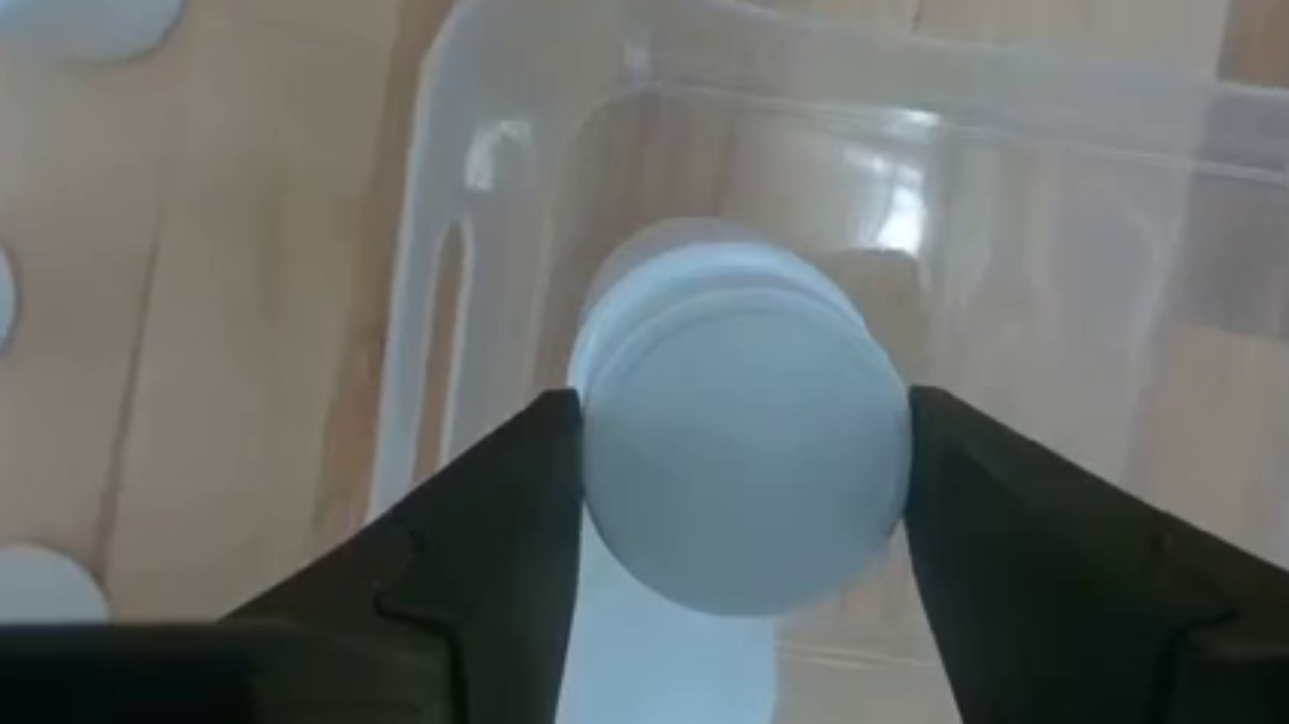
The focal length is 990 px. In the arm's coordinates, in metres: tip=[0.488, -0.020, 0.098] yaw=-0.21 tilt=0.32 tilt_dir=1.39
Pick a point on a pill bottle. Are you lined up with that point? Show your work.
Pill bottle: pixel (744, 450)
Where the gripper would land: (740, 430)
Error right in the image ≈ 0.000 m
Error up in the image ≈ 0.000 m
Image right, in the arm's axes = (cos(yaw), sin(yaw)) = (cos(-0.21), sin(-0.21)) = (0.978, -0.208)
Image up, in the arm's axes = (-sin(yaw), cos(yaw)) = (0.208, 0.978)
Move = error right × image right + error up × image up = 0.000 × (0.978, -0.208) + 0.000 × (0.208, 0.978) = (0.000, 0.000) m
Target = tip + move = (0.488, -0.020) + (0.000, 0.000) = (0.488, -0.020) m
Distance to move = √(0.000² + 0.000²) = 0.000 m
Lined up (within 0.02 m)? 0.000 < 0.02, so yes
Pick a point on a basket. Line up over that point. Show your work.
Basket: pixel (1190, 134)
Where the gripper would land: (740, 430)
Error right in the image ≈ 0.106 m
Error up in the image ≈ 0.043 m
Image right, in the arm's axes = (cos(yaw), sin(yaw)) = (cos(-0.21), sin(-0.21)) = (0.978, -0.208)
Image up, in the arm's axes = (-sin(yaw), cos(yaw)) = (0.208, 0.978)
Move = error right × image right + error up × image up = 0.106 × (0.978, -0.208) + 0.043 × (0.208, 0.978) = (0.113, 0.020) m
Target = tip + move = (0.488, -0.020) + (0.113, 0.020) = (0.601, 0.000) m
Distance to move = √(0.113² + 0.020²) = 0.115 m
Lined up to begin with (within 0.02 m)? 0.115 ≥ 0.02, so no
